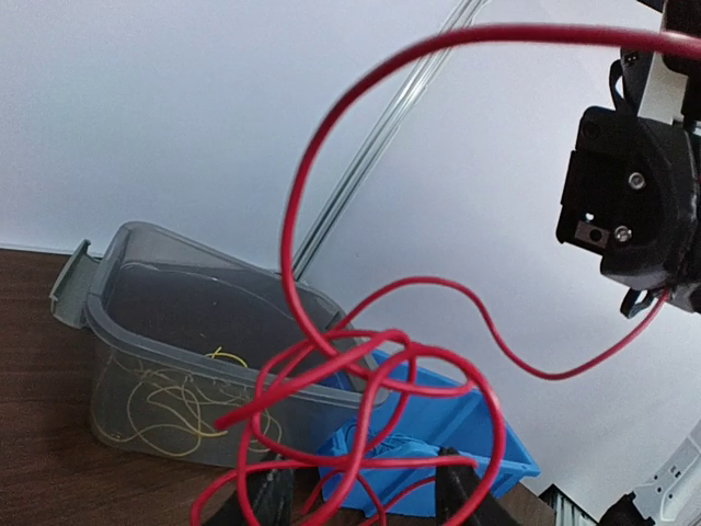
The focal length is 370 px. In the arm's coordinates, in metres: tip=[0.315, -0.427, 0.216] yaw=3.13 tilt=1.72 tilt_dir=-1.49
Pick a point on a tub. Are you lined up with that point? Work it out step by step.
Tub: pixel (133, 284)
Where the gripper would land, going straight down: below the picture
Gap right in the picture ≈ -0.180 m
Gap up in the picture ≈ 0.212 m
Picture right, in the arm's axes = (cos(yaw), sin(yaw)) = (cos(3.13), sin(3.13)) = (-1.000, 0.012)
Picture up, in the arm's axes = (-sin(yaw), cos(yaw)) = (-0.012, -1.000)
Move = gap right × picture right + gap up × picture up = -0.180 × (-1.000, 0.012) + 0.212 × (-0.012, -1.000) = (0.177, -0.214) m
New position = tip + move = (0.315, -0.427) + (0.177, -0.214) = (0.492, -0.641) m
Distance to move = √(0.177² + (-0.214)²) = 0.278 m
Lined up (within 0.02 m)? 0.278 ≥ 0.02, so no
